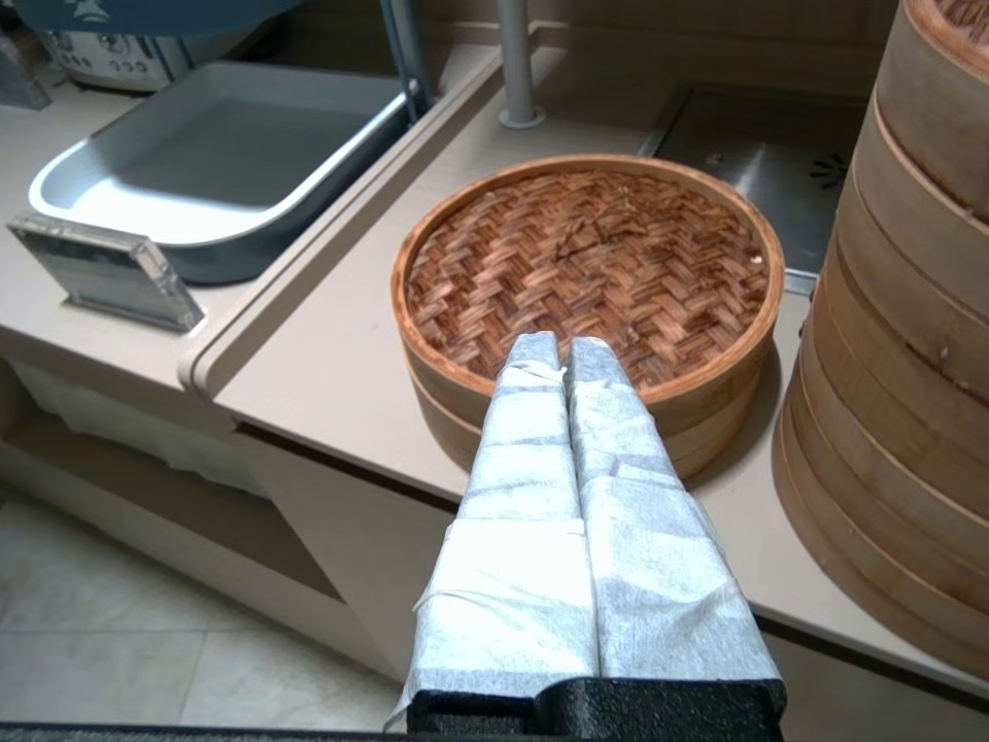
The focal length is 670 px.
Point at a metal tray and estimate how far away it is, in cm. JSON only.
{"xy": [210, 173], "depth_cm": 83.0}
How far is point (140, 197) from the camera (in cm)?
81.4
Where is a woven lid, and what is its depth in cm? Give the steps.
Position in the image: (577, 248)
Endpoints: (406, 260), (772, 282)
Span in pixels = sqrt((772 - 406)^2 + (282 - 260)^2) = 367 px
Real span: about 26.6 cm
Depth = focal length * real span / span in pixels = 670 * 26.6 / 367 = 48.6 cm
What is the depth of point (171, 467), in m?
1.194
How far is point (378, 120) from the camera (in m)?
0.750
